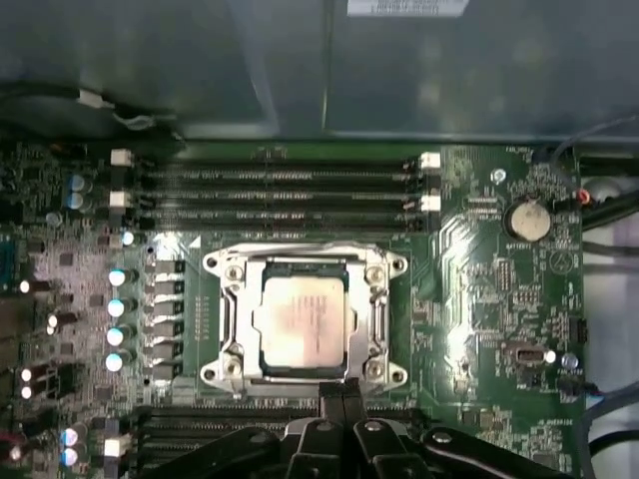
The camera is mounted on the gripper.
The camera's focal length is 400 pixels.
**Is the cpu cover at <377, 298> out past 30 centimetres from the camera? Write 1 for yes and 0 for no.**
0

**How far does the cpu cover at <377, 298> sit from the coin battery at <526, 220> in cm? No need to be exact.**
around 8 centimetres

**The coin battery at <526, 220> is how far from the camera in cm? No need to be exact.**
around 20 centimetres

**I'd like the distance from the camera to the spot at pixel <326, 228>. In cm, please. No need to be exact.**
around 20 centimetres

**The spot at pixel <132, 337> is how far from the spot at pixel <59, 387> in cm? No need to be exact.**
around 4 centimetres

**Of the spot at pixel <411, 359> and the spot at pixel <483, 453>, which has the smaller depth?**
the spot at pixel <483, 453>

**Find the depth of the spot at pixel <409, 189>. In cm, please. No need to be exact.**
around 20 centimetres

